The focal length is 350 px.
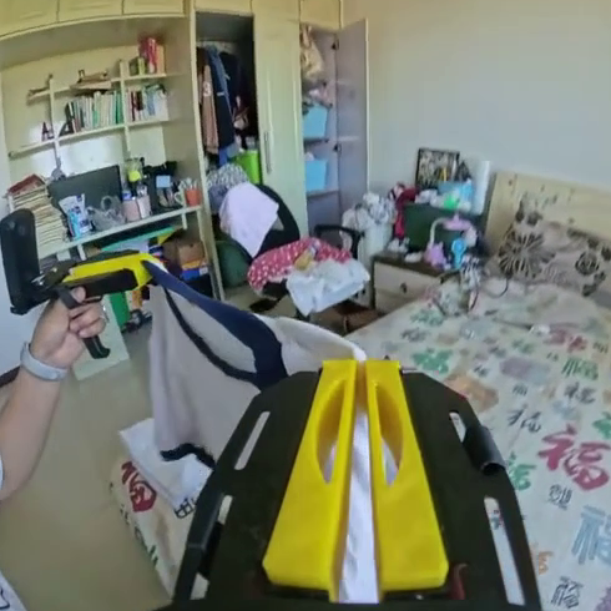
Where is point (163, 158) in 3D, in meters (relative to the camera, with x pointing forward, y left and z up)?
(2.756, 1.192, 1.236)

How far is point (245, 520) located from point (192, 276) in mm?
2675

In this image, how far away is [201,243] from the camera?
2611 mm

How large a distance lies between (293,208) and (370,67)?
137.6cm

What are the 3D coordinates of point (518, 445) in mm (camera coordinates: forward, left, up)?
(808, -597, -382)

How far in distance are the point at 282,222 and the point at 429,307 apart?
108.2 centimetres

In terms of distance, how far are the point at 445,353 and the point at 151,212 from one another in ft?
7.049

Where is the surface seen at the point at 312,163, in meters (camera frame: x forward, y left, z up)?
(3.102, -0.034, 1.284)

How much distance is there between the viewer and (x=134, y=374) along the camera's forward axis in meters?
2.300

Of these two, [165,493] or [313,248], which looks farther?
[313,248]

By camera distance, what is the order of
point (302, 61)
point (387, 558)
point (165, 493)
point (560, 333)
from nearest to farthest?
point (387, 558), point (165, 493), point (560, 333), point (302, 61)

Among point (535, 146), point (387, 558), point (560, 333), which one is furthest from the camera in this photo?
point (535, 146)

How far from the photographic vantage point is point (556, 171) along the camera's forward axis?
1.793 metres

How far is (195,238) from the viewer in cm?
265.8

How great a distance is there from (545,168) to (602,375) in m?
1.467

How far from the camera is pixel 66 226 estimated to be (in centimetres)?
210.0

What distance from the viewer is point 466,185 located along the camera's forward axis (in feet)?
6.899

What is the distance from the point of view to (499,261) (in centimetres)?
188.5

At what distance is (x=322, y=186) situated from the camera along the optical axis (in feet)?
10.674

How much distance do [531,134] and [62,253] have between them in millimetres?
3116

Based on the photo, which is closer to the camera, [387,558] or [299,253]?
[387,558]

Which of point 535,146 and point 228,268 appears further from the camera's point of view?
point 228,268

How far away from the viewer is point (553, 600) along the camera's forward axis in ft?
1.326
